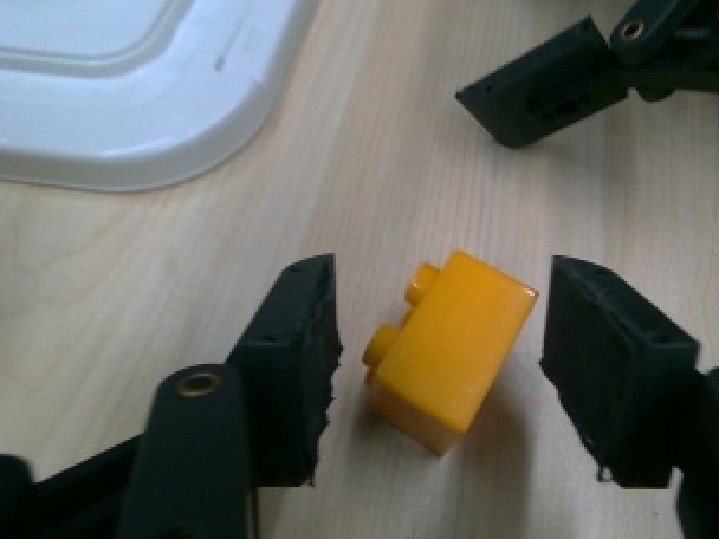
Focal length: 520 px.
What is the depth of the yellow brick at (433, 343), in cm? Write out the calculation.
True span ≈ 2.0 cm
Edge pixels: (400, 325), (496, 377)
Apparent span = √((496 − 400)² + (377 − 325)²) = 109 px
Distance = focal length × true span / apparent span = 520 × 2.0 / 109 = 9.5 cm
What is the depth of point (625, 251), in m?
0.143
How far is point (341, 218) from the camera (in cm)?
14.5
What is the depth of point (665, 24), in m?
0.108
